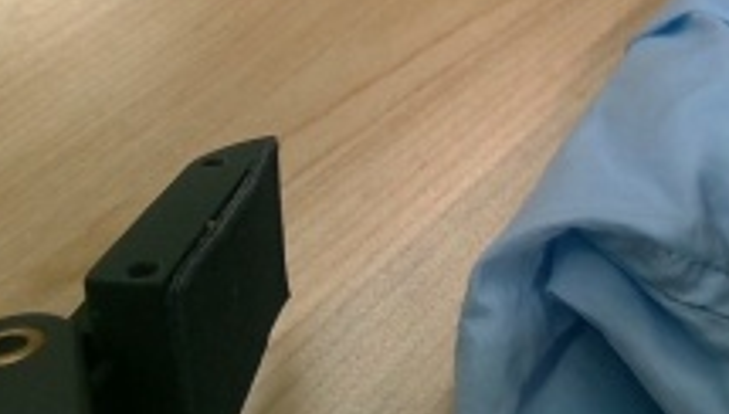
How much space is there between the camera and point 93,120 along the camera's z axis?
0.149 meters

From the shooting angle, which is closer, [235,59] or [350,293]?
[350,293]

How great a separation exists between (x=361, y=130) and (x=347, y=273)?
0.030 metres

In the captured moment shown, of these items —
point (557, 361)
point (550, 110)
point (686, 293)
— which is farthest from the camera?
point (550, 110)

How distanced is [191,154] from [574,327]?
0.255ft

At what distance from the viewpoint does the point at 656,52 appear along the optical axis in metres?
0.127

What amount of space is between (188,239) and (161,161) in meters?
0.073

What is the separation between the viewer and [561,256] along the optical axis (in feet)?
0.324

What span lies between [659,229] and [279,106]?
0.268ft

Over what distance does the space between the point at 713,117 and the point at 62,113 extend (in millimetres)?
120

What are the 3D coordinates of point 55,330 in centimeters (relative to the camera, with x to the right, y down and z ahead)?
(-2.7, 1.1, 7.0)

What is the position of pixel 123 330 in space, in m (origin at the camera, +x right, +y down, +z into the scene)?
(-0.021, 0.011, 0.071)

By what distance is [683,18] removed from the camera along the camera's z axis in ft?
0.425

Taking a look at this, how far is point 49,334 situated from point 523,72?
0.359 feet

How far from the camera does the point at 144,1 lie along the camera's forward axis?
164mm

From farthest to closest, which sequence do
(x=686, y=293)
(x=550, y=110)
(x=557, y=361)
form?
1. (x=550, y=110)
2. (x=557, y=361)
3. (x=686, y=293)

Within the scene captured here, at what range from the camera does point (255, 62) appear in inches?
6.12

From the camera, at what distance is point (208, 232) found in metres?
0.079

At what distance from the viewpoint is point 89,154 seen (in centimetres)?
14.6

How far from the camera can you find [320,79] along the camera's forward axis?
0.152m

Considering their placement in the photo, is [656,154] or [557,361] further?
[557,361]

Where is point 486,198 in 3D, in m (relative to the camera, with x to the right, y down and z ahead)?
(0.023, -0.002, 0.137)

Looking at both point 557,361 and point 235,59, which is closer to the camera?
point 557,361
